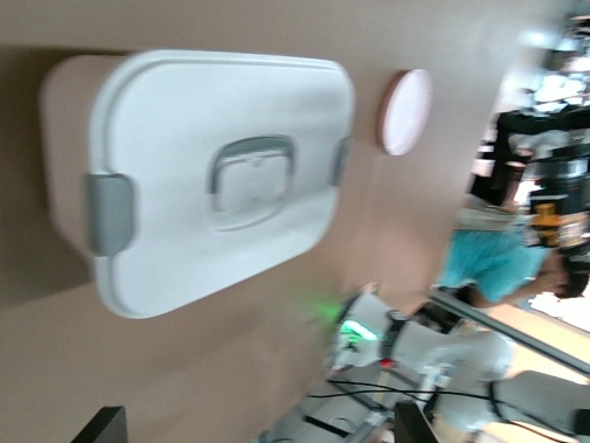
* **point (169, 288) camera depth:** 406 millimeters
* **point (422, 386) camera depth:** 1045 millimeters
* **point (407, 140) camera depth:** 1014 millimeters
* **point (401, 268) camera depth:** 1338 millimeters
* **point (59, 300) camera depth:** 502 millimeters
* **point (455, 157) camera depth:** 1368 millimeters
